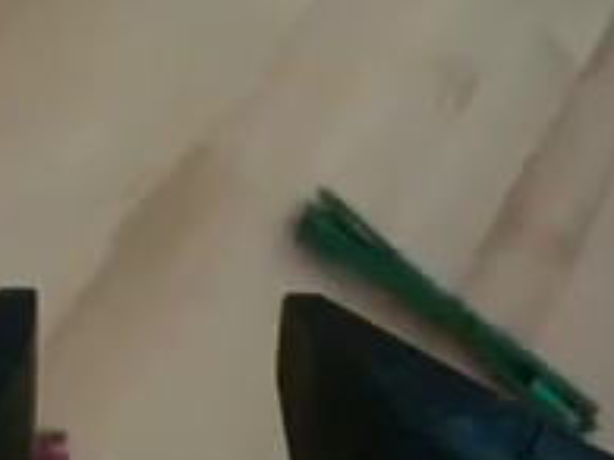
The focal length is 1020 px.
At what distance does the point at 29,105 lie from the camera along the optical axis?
0.395 metres

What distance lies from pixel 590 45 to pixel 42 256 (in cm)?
36.0

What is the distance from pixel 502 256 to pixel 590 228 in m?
0.066

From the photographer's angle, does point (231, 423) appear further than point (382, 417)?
Yes

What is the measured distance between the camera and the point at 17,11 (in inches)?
15.92

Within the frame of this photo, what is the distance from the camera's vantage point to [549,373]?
48.8 cm

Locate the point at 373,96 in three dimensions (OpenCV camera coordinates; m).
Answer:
(0.029, -0.064, 0.504)

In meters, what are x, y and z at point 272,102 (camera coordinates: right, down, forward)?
(-0.017, -0.058, 0.467)

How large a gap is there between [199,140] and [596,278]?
22.6 centimetres

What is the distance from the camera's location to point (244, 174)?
0.446 m

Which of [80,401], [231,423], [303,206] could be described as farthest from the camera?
[303,206]

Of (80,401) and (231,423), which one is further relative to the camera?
(231,423)

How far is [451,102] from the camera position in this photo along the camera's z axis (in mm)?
532

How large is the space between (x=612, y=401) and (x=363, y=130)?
0.176 metres

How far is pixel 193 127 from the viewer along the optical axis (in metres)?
0.439

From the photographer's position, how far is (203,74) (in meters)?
0.450

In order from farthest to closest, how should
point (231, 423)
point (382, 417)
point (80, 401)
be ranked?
point (231, 423) → point (80, 401) → point (382, 417)

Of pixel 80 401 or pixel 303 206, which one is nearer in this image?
pixel 80 401

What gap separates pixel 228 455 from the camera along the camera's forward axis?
0.402 metres

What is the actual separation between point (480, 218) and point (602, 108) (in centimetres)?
12.4

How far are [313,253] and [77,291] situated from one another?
4.49 inches

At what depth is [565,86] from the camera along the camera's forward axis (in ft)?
1.919

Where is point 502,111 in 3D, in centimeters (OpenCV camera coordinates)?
(9.5, -6.1, 55.0)
